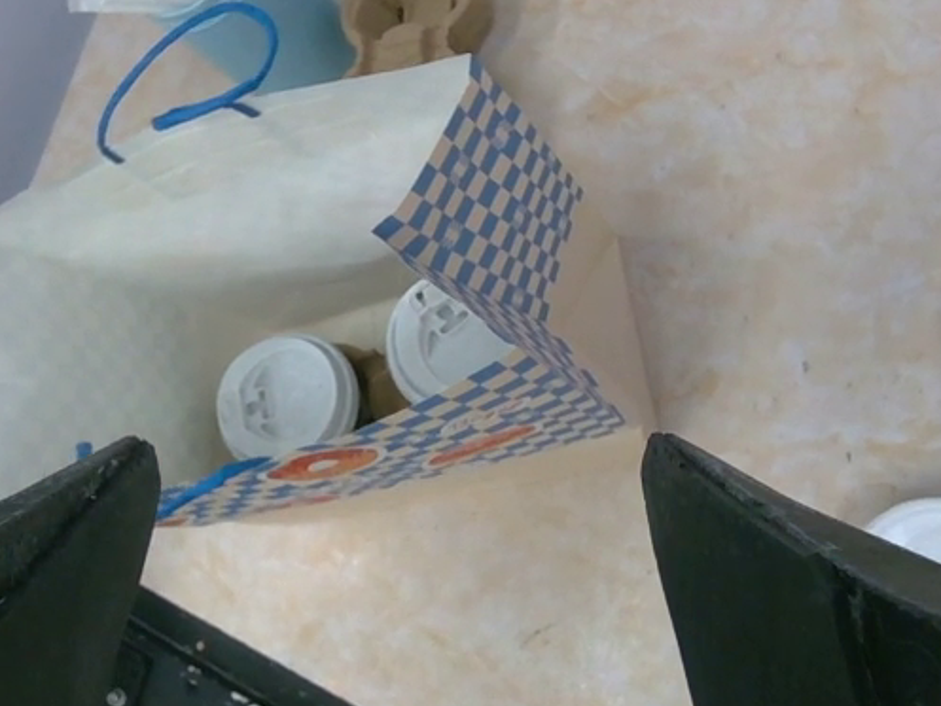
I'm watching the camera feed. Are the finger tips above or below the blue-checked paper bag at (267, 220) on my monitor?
In the picture, the finger tips are below the blue-checked paper bag at (267, 220).
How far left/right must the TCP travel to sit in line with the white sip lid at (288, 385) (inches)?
About 3.0 in left.
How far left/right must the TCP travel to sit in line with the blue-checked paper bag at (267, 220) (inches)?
About 3.1 in left.
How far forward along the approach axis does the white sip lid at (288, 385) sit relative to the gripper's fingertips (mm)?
Something like 220 mm.
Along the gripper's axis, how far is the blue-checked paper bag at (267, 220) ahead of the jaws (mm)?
Around 255 mm to go.
